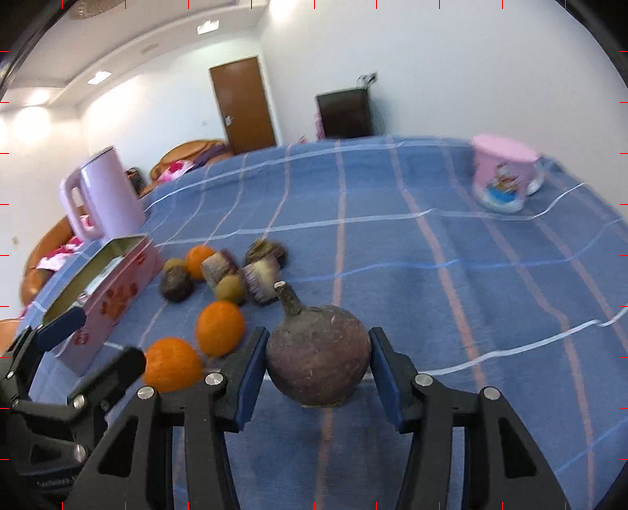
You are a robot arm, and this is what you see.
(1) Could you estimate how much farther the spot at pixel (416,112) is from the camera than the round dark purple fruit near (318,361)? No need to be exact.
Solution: Relative to the camera, the spot at pixel (416,112) is deeper than the round dark purple fruit near (318,361) by 98 centimeters.
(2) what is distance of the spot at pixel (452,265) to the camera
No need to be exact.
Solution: The distance between the lens and the spot at pixel (452,265) is 18 centimeters.
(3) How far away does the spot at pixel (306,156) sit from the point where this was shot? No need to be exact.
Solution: Seen from the camera, the spot at pixel (306,156) lies at a depth of 37 centimeters.
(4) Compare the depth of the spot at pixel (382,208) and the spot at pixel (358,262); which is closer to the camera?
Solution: Between the spot at pixel (382,208) and the spot at pixel (358,262), the one more in the foreground is the spot at pixel (358,262).
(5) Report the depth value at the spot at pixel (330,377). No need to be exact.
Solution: In camera coordinates, the spot at pixel (330,377) has a depth of 9 centimeters.
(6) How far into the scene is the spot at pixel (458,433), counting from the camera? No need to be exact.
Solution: In this image, the depth of the spot at pixel (458,433) is roughly 9 centimeters.
